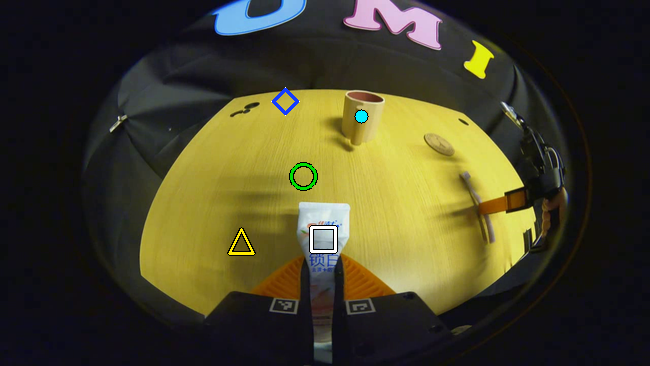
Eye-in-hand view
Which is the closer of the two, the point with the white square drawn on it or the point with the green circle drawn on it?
The point with the white square drawn on it.
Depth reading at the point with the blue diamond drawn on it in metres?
Roughly 0.452m.
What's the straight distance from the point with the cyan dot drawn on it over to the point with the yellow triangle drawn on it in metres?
Roughly 0.278m.
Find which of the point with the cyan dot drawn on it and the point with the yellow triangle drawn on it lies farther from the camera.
The point with the cyan dot drawn on it.
